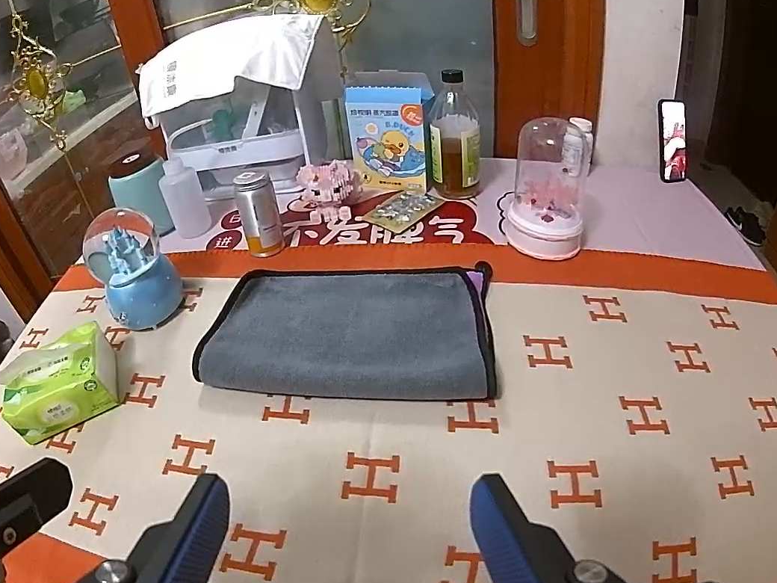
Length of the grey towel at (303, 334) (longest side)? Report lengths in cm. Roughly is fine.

30 centimetres

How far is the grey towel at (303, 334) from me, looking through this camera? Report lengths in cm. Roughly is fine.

48 centimetres

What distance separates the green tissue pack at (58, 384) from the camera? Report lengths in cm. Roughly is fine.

41 centimetres

